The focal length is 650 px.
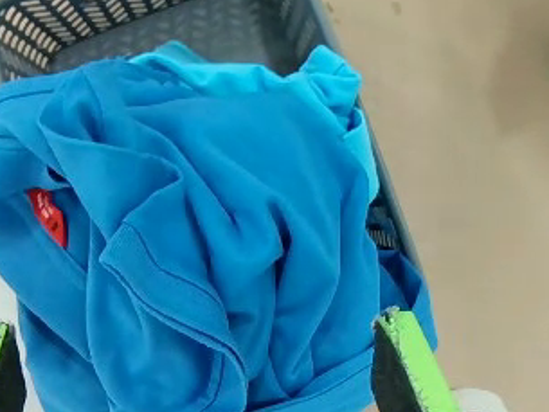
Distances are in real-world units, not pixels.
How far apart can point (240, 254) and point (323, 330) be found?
0.07 m

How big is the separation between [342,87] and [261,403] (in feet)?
0.58

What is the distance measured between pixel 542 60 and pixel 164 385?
0.43 m

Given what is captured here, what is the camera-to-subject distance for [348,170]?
341 millimetres

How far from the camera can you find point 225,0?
52.6cm

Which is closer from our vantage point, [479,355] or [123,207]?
[123,207]

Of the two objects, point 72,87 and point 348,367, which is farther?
point 348,367

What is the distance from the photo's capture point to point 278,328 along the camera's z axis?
338 millimetres

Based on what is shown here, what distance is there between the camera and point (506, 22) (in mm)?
539

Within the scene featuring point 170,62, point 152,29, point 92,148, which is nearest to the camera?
point 92,148

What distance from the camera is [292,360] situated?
1.111ft

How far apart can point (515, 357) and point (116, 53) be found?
434 mm

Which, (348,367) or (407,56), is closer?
(348,367)

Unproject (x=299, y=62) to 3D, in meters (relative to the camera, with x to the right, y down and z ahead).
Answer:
(0.022, -0.118, 0.528)

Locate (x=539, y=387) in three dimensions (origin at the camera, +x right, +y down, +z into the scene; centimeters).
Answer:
(23.9, 16.5, 54.3)

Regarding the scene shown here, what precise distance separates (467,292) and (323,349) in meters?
0.23

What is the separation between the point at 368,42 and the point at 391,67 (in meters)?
0.03

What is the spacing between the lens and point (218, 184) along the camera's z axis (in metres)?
0.31

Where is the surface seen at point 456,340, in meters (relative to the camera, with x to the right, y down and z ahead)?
(0.157, 0.117, 0.541)

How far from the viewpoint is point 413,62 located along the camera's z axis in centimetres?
53.7

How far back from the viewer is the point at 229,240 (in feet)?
1.01

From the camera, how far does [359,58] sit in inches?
21.10

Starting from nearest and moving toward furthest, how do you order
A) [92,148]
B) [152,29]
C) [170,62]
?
[92,148]
[170,62]
[152,29]
